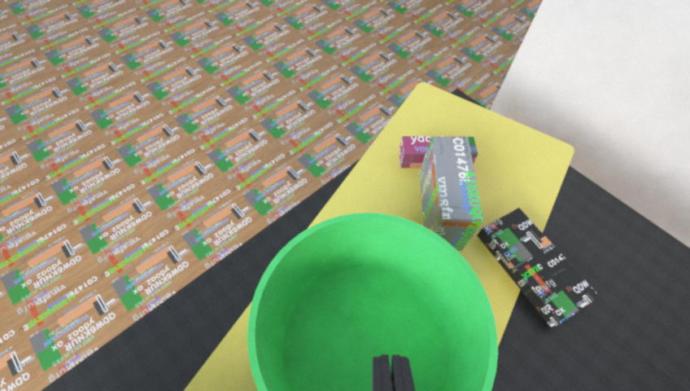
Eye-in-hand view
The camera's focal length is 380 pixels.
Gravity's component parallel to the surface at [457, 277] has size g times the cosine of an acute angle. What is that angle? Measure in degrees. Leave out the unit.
2
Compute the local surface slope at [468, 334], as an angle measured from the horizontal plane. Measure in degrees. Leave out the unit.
85
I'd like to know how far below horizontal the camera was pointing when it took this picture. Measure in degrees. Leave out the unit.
58
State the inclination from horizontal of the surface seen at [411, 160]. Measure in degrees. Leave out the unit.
90
